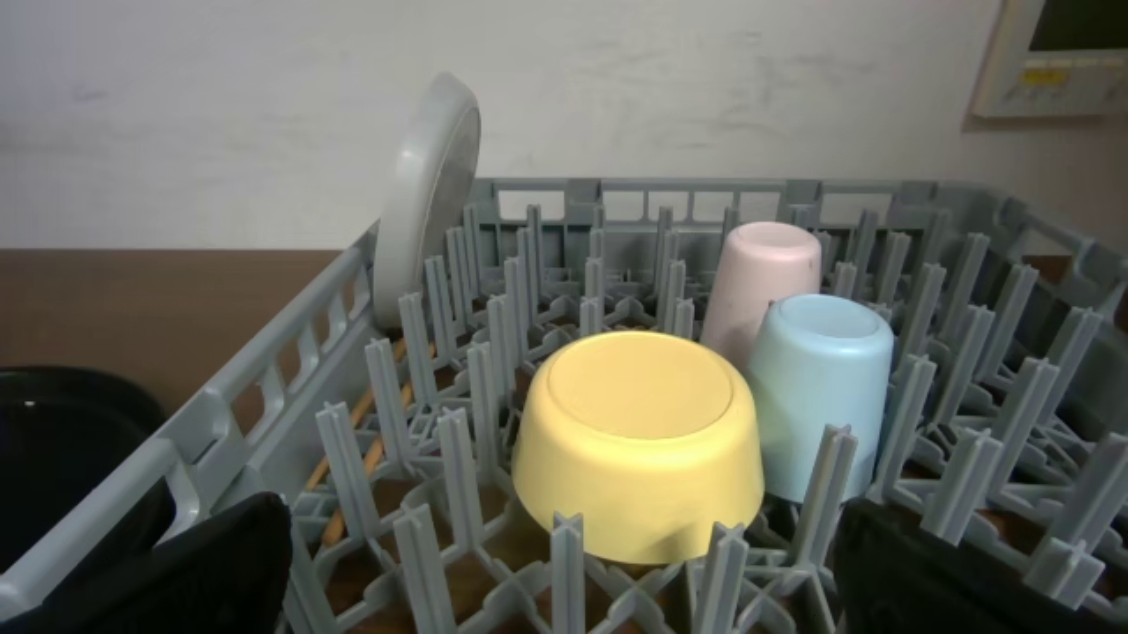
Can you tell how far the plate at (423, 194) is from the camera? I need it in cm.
34.1 cm

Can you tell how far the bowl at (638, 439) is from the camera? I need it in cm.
21.8 cm

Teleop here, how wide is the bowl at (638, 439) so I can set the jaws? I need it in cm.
10.2 cm

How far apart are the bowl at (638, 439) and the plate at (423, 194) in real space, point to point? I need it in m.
0.204 m

